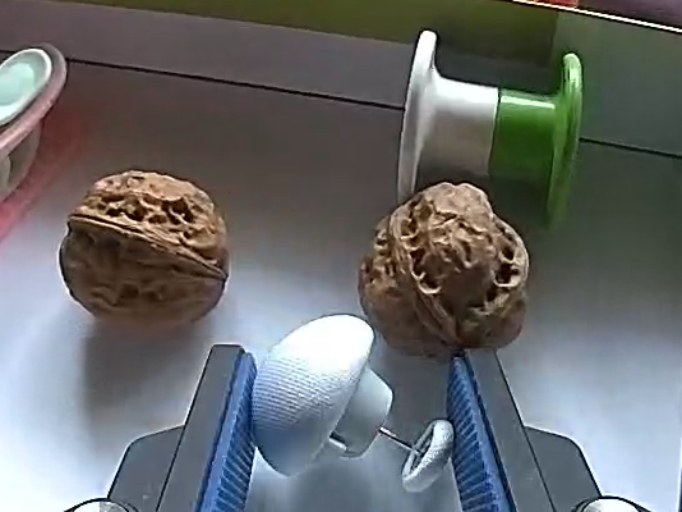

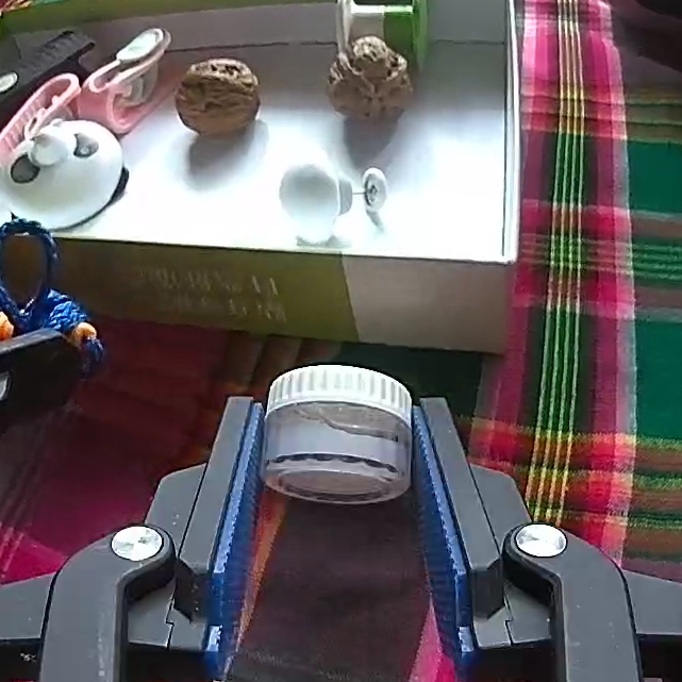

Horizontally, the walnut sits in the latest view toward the left.
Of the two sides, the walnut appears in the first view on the right.
